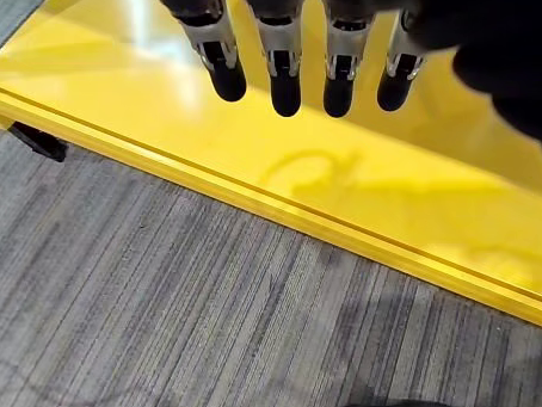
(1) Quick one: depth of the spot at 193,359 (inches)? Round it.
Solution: 23 in.
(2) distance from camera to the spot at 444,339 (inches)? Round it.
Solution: 22 in.
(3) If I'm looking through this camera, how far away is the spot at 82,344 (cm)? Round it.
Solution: 62 cm.
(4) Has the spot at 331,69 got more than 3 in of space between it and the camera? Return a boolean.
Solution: True
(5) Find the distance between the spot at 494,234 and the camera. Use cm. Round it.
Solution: 40 cm.
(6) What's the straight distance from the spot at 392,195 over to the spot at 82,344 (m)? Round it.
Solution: 0.53 m.
